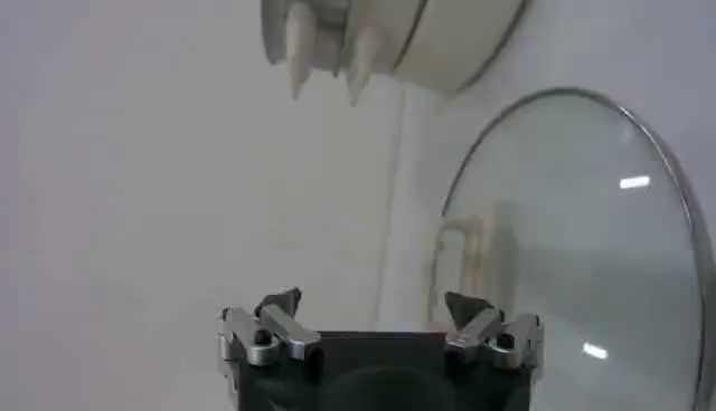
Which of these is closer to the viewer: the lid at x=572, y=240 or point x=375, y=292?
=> the lid at x=572, y=240
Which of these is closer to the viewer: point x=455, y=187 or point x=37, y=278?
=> point x=455, y=187
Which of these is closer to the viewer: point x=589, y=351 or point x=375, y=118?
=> point x=589, y=351
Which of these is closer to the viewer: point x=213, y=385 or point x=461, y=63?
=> point x=461, y=63
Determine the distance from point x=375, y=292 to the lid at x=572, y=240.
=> approx. 18.7 inches
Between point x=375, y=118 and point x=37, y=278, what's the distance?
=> approx. 24.1 inches
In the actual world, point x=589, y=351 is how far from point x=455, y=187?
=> approx. 8.9 inches
